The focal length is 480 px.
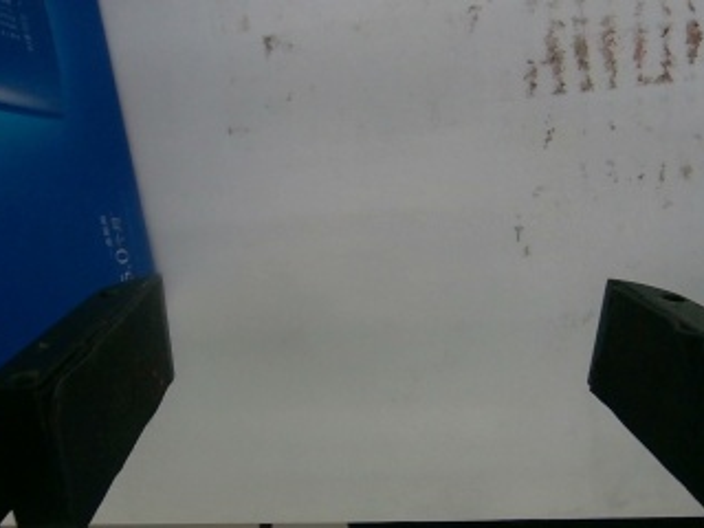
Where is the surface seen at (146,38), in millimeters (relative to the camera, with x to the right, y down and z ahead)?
(-96, -105, 217)

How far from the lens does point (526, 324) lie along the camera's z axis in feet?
0.793

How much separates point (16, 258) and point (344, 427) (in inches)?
7.00

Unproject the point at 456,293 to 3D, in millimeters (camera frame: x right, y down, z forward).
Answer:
(51, 15, 240)

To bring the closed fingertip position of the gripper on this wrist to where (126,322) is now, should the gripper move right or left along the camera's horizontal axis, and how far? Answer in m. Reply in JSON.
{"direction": "left", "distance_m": 0.043}

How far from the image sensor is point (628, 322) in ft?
0.291

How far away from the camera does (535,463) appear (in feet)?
0.854

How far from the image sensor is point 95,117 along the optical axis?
20.0cm

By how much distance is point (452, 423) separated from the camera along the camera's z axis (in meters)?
0.257

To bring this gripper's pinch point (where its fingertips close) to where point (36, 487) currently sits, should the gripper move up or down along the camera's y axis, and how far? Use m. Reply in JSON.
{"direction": "down", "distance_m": 0.022}

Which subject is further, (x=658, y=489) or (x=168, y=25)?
(x=658, y=489)

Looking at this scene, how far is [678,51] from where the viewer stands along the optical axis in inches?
8.23

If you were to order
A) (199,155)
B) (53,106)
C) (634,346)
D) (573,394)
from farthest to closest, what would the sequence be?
(573,394) → (199,155) → (53,106) → (634,346)

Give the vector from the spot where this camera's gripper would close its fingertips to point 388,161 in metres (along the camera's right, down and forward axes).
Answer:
(0.012, -0.056, 0.112)

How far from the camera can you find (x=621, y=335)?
9.1cm

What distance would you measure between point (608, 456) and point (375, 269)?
160mm

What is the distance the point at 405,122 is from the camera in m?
0.221

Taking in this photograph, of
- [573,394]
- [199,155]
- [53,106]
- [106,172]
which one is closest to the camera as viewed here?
[53,106]

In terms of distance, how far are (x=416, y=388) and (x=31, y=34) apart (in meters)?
0.227

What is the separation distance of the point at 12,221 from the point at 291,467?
0.191m

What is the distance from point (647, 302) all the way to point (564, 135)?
0.511 ft

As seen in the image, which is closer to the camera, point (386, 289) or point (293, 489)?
point (386, 289)

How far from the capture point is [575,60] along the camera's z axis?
0.694ft

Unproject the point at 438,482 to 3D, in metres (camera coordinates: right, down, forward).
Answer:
(0.048, 0.121, 0.266)

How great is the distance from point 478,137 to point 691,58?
93 mm

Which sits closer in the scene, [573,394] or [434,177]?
[434,177]

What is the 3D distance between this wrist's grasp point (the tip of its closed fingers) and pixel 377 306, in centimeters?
13.0
